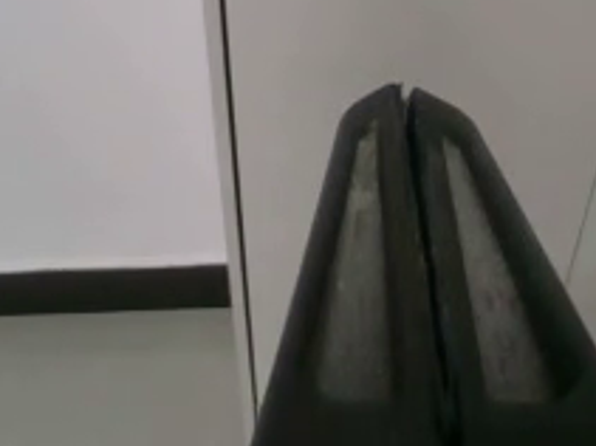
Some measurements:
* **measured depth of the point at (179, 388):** 46 inches
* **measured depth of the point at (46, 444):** 44 inches
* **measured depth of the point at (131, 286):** 47 inches
